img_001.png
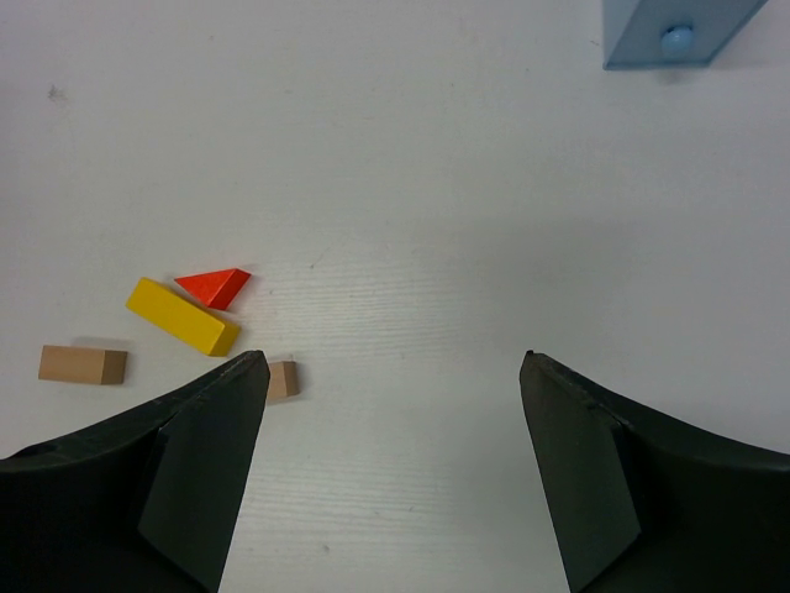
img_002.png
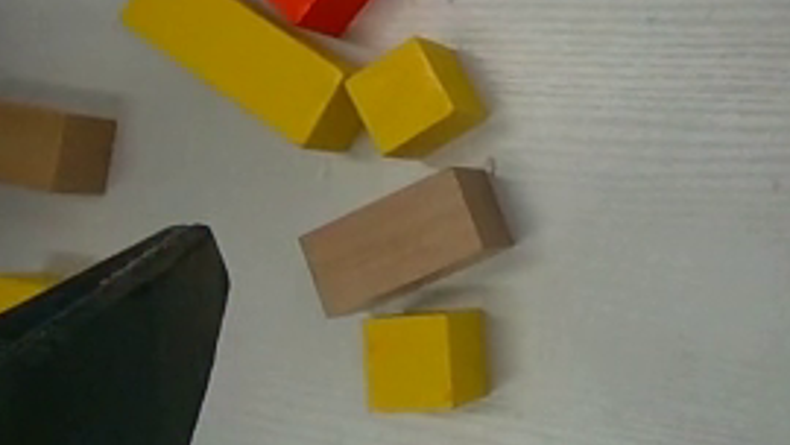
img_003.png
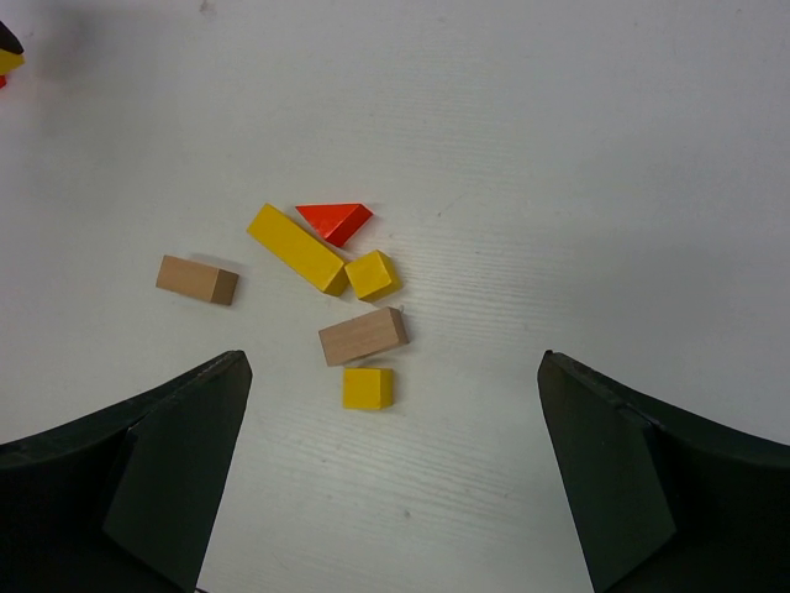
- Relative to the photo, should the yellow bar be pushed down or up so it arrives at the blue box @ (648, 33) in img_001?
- up
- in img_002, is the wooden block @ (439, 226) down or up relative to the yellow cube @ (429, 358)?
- up
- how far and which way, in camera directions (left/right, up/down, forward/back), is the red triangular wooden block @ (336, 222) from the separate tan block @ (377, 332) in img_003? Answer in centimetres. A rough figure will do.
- left: 3cm, up: 7cm, forward: 2cm
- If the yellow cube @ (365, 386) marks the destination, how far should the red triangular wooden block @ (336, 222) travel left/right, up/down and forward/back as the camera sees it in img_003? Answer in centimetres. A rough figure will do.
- right: 2cm, down: 10cm, back: 2cm
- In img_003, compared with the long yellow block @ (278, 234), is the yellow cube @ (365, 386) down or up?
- down
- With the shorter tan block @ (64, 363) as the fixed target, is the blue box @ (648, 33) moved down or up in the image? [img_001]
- down
